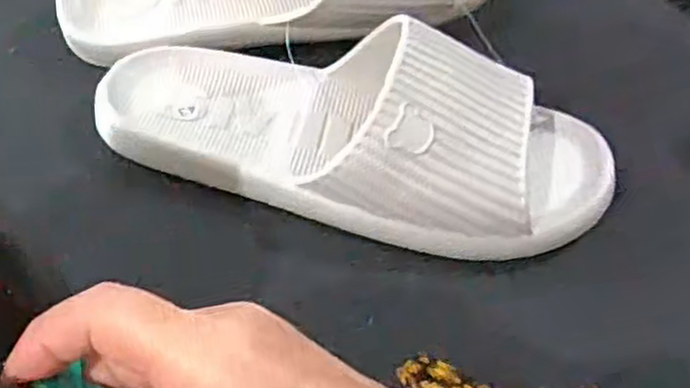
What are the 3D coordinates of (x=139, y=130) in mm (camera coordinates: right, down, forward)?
(-109, -33, 375)

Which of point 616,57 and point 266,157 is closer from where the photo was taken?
point 266,157

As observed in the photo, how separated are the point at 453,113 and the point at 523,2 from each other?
0.302m

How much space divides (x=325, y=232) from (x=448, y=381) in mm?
138

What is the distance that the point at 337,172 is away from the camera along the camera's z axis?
1.146 ft

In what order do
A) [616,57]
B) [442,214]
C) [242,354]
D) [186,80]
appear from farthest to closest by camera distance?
[616,57], [186,80], [442,214], [242,354]

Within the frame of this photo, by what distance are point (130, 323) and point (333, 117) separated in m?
0.221

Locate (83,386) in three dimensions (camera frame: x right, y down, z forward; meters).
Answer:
(-0.080, 0.059, 0.220)

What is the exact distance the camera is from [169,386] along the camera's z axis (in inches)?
7.78

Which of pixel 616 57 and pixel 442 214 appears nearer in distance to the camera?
pixel 442 214

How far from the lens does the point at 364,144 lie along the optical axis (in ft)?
1.126

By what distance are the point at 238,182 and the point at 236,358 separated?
0.176 meters

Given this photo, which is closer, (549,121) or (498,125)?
(498,125)

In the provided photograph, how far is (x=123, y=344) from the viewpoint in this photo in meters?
0.201

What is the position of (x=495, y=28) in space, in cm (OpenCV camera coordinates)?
(12.3, -14.0, 62.7)

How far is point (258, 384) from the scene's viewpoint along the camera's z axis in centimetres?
19.7

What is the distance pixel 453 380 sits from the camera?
10.07 inches

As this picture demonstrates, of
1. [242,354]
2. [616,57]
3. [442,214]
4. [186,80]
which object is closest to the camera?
[242,354]

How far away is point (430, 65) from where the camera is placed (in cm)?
36.7

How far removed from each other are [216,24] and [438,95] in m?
0.148

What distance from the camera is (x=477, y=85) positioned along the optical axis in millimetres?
376

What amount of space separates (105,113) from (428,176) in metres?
0.172

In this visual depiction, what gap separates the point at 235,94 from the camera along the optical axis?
0.402 m
